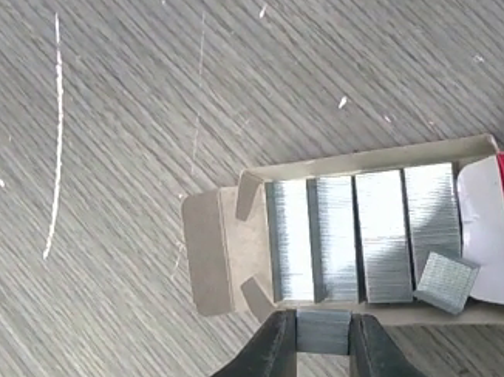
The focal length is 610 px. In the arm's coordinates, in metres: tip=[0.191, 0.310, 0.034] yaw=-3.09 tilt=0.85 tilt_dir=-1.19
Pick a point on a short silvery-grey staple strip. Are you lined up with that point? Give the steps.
Short silvery-grey staple strip: at (379, 189)
Going straight down, the gripper lands at: (323, 326)
Gap right in the image: about 0.010 m
Gap up in the image: about 0.034 m
Image right, in the arm's axes = (cos(yaw), sin(yaw)) = (cos(-3.09), sin(-3.09)) = (-0.999, -0.052)
Image up, in the arm's axes = (-sin(yaw), cos(yaw)) = (0.052, -0.999)
Move = gap right * image right + gap up * image up = 0.010 * (-0.999, -0.052) + 0.034 * (0.052, -0.999) = (-0.008, -0.034) m
Target = tip + move = (0.191, 0.310) + (-0.008, -0.034) = (0.183, 0.276) m
Length of the move = sqrt((-0.008)^2 + (-0.034)^2) = 0.035 m
Lined up (within 0.02 m)? 0.035 >= 0.02, so no
